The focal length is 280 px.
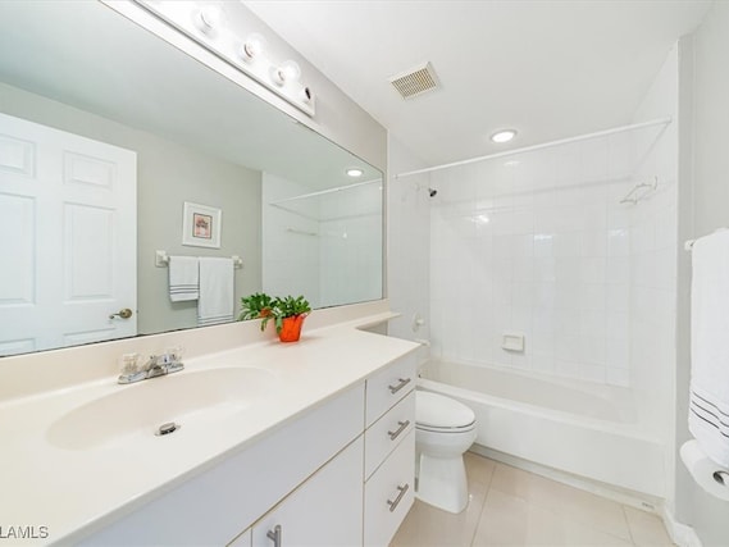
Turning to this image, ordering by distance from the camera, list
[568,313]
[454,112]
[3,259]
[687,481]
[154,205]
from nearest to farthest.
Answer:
[3,259] < [154,205] < [687,481] < [454,112] < [568,313]

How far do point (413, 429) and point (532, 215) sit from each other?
1.90m

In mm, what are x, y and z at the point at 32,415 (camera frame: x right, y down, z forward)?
(-701, 300, 602)

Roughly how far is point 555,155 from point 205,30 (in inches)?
92.1

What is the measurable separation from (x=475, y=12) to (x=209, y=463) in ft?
5.36

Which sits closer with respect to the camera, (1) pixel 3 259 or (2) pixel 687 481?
(1) pixel 3 259

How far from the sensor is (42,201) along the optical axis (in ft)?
2.32

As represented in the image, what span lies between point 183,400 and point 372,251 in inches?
51.6

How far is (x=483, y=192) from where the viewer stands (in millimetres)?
2413

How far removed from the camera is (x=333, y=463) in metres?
0.76

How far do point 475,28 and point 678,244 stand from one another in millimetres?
1267

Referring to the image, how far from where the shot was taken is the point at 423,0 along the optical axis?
3.46 ft

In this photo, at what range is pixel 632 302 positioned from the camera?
1796mm

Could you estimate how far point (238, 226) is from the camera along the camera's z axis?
3.68ft

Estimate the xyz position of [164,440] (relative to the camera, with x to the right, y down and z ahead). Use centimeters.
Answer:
(-35, 29, 49)

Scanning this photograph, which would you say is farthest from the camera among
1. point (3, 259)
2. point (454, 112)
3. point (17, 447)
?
point (454, 112)

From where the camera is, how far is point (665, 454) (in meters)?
1.22

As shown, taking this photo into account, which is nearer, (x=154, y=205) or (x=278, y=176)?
(x=154, y=205)

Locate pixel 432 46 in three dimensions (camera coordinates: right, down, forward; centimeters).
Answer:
(31, -104, 126)

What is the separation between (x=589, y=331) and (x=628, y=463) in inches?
37.3

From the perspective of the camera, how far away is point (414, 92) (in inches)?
61.6

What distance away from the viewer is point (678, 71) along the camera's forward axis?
1166 mm

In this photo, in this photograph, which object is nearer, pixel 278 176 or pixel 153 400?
pixel 153 400
